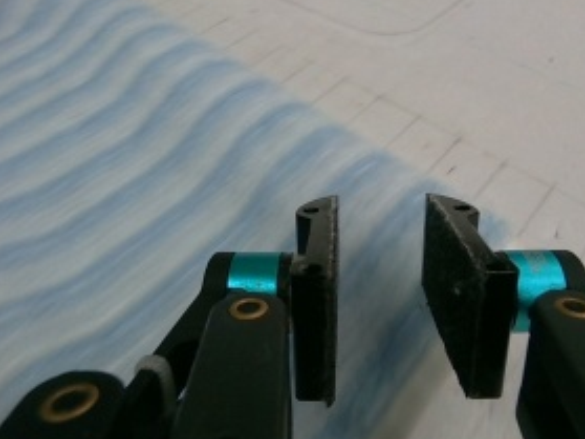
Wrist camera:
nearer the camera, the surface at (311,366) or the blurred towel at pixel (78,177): the surface at (311,366)
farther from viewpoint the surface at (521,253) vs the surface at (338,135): the surface at (338,135)
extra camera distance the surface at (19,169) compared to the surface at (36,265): 1.0 in
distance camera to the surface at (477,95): 7.3 in
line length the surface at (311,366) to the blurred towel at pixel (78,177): 5.1 in
